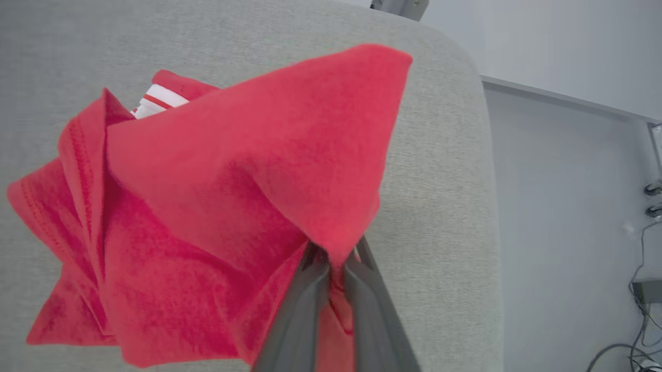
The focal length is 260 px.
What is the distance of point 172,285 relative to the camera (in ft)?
0.48

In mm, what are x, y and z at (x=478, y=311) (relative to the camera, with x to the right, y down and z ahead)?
(119, 101, 202)

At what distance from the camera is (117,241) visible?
0.15m

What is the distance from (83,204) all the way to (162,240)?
48 mm

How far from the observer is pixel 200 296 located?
0.14 meters

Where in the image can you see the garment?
[216, 206]

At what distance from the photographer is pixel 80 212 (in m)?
0.14

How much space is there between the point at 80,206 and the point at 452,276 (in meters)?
0.26

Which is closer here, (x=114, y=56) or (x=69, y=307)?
(x=69, y=307)

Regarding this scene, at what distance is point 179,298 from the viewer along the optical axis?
0.15 meters

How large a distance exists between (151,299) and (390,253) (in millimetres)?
171

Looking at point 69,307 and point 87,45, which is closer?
point 69,307

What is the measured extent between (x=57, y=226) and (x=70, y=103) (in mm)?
123

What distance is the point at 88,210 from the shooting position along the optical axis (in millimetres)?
145

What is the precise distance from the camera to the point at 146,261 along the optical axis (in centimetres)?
15.0

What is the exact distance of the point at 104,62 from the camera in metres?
0.22

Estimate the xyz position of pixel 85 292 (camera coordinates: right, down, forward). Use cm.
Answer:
(-14.9, 6.5, 14.8)
